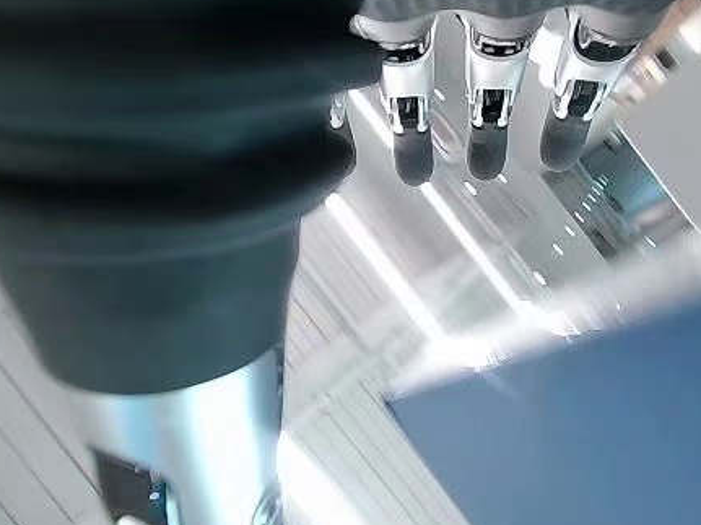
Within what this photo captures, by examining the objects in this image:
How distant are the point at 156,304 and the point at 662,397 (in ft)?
0.460

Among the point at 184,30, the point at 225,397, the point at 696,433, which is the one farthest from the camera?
the point at 696,433

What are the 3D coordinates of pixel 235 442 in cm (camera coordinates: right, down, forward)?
(-1.9, 3.0, 8.3)

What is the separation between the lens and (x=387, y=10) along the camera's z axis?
0.294ft

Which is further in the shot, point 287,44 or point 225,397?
point 225,397

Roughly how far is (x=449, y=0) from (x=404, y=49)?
0.219ft

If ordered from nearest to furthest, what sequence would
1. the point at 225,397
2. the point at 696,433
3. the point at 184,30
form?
the point at 184,30
the point at 225,397
the point at 696,433

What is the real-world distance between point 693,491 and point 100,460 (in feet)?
0.549

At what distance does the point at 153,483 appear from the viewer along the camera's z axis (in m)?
0.083

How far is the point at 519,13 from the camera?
0.271ft

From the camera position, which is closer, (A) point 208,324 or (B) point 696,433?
(A) point 208,324

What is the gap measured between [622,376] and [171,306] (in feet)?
0.436

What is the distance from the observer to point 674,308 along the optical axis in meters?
0.125

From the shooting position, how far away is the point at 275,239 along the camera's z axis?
0.072 metres

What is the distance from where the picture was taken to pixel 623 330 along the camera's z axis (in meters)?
0.137

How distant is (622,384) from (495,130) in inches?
3.55

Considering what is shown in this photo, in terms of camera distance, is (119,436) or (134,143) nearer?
(134,143)

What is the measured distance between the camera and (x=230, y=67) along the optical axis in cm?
5.5

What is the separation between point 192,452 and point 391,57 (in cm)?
11.4

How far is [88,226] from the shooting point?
0.059 metres

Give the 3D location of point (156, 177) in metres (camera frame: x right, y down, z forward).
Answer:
(-0.021, -0.009, 0.060)

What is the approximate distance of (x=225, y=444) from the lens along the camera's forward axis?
0.270ft

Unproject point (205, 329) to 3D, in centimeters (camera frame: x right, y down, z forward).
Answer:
(-2.0, 0.9, 7.1)
